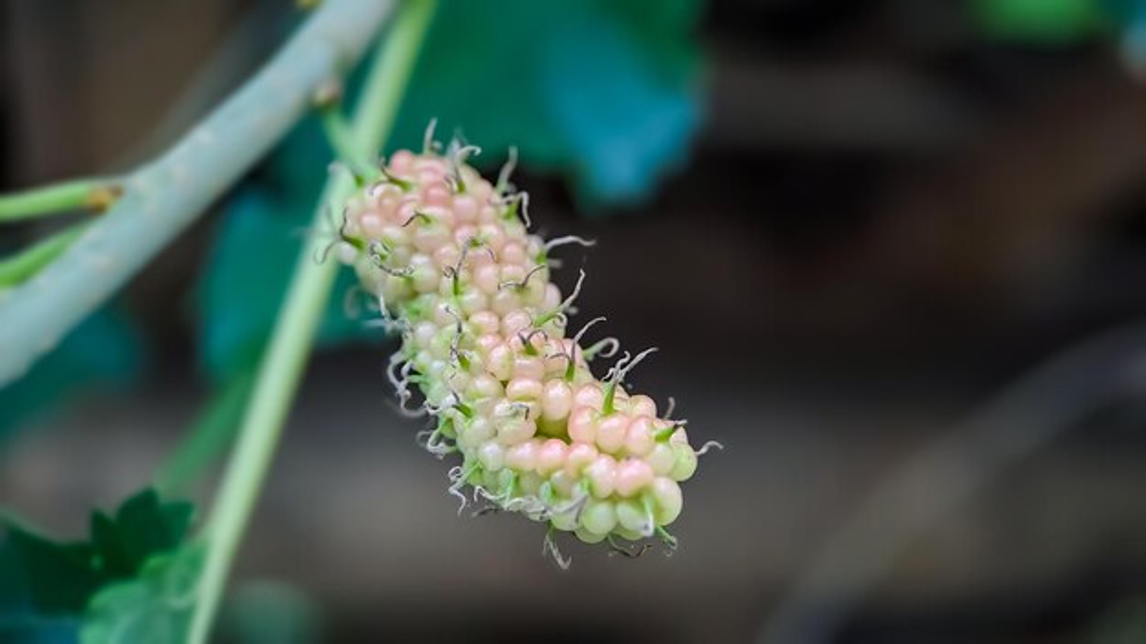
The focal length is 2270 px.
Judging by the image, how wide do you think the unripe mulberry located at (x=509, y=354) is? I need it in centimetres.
1.2 cm
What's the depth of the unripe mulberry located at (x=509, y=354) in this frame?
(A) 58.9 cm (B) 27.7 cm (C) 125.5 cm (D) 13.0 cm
D
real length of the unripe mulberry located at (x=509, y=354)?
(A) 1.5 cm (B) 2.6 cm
B
